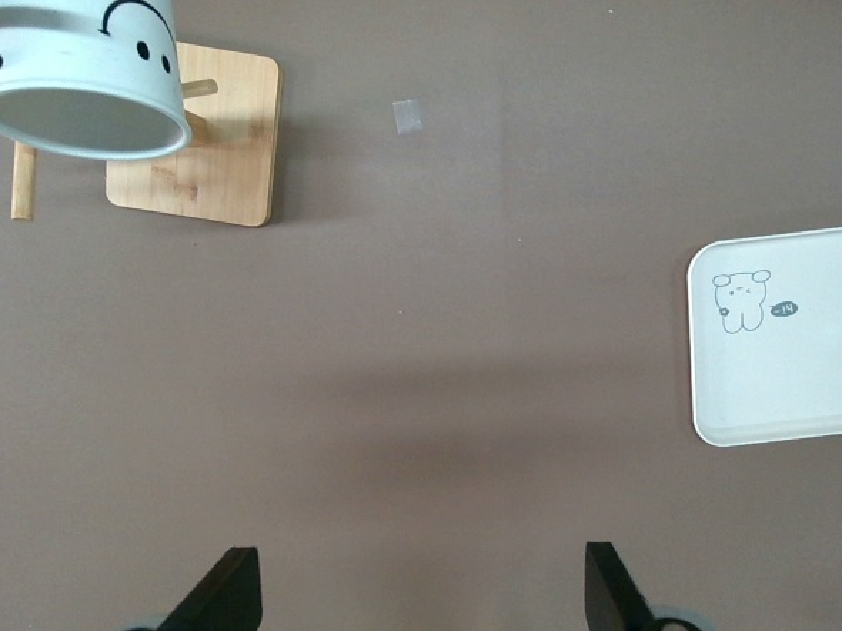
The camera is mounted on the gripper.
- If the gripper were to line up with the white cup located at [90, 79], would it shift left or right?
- left
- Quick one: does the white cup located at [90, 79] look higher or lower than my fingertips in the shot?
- higher
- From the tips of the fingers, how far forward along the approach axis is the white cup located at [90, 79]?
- approx. 4.4 inches
